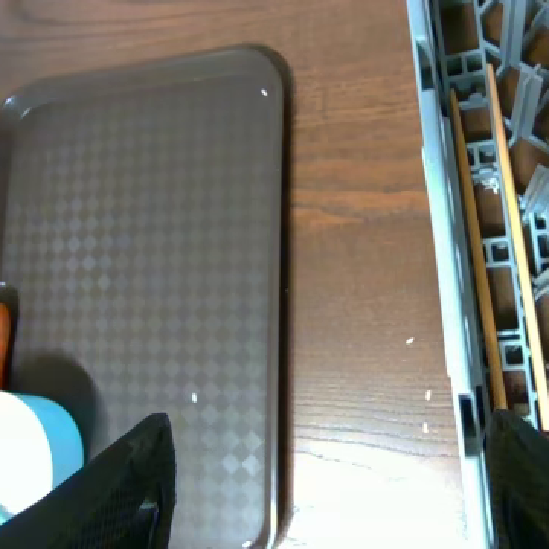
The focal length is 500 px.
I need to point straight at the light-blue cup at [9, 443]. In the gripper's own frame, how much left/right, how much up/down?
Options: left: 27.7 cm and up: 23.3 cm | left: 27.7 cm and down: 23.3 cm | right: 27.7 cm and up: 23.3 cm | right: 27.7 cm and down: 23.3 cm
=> left: 27.7 cm and down: 23.3 cm
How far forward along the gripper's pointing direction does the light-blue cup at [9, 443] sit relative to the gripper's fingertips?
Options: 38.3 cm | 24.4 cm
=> 24.4 cm
